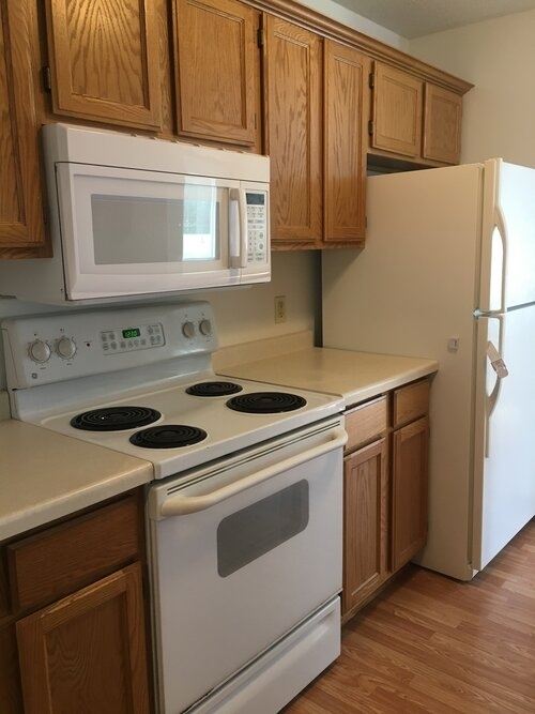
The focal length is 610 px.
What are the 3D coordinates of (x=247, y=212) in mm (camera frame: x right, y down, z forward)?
(-60, -435, 1826)

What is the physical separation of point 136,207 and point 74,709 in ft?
3.76

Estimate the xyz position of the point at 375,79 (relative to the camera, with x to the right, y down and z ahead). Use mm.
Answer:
(425, -1094, 2396)

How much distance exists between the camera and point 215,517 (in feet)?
4.83

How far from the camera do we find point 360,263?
101 inches

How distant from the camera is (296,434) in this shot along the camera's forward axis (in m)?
1.71

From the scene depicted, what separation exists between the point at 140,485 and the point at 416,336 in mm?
1476

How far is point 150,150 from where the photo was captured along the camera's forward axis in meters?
1.54

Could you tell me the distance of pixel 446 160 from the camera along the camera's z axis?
297 cm

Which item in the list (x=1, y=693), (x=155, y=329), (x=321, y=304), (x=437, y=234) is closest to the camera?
(x=1, y=693)

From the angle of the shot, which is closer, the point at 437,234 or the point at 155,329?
the point at 155,329

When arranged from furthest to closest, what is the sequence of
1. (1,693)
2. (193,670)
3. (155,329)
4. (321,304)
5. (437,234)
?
(321,304), (437,234), (155,329), (193,670), (1,693)

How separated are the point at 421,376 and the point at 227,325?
0.77m

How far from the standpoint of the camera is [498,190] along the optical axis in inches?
85.1

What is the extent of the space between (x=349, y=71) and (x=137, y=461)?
1.72 meters

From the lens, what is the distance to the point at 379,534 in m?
2.22

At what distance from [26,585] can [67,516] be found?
140 mm

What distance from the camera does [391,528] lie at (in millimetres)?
2275

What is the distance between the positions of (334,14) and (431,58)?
0.69 metres

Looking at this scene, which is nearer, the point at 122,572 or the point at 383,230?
the point at 122,572

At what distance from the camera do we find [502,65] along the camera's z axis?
2.95m

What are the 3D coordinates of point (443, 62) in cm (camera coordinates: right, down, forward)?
(91, -152, 313)

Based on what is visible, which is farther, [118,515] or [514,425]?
[514,425]
